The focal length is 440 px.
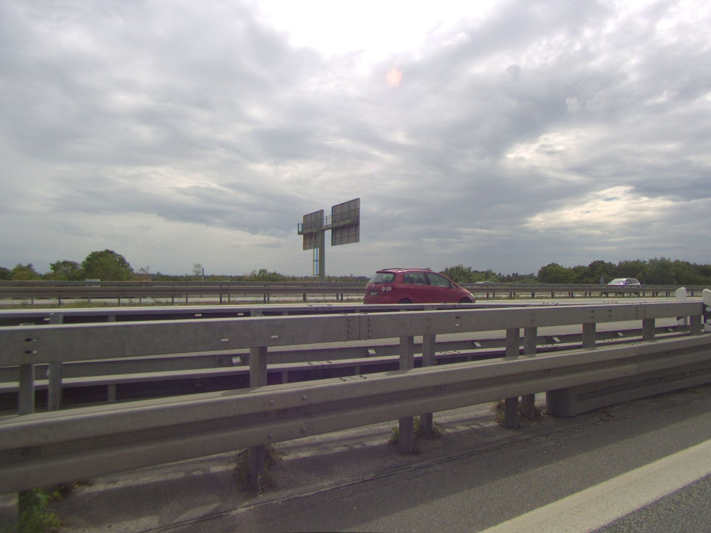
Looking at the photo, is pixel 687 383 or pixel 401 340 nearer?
pixel 401 340

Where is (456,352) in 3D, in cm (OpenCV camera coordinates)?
(101, 83, 445)

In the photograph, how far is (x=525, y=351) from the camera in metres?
4.62

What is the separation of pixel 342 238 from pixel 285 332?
43422 millimetres

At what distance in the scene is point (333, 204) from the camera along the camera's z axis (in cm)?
4824

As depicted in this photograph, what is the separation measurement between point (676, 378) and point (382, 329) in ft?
15.5

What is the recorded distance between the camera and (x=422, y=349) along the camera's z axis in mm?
4055

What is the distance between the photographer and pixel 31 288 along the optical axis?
50.0 ft

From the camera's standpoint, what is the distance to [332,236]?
48.3 meters

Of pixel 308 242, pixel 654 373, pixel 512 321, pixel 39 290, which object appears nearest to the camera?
pixel 512 321

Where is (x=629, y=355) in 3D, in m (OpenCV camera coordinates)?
(3.09, 0.96, 5.07)

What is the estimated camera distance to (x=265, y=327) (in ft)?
9.29

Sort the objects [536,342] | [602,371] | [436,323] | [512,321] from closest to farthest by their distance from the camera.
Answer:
[436,323]
[512,321]
[602,371]
[536,342]

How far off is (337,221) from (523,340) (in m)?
41.3

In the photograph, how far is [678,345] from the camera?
227 inches

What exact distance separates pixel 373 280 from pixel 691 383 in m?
8.55

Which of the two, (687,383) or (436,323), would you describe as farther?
(687,383)

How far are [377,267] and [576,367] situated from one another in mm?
9531

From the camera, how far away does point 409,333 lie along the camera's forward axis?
354cm

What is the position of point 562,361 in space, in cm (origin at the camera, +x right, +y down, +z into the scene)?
(197, 87, 426)

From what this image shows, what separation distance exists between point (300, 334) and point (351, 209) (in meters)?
42.2

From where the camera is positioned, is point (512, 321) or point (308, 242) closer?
point (512, 321)

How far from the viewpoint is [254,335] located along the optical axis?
280 cm
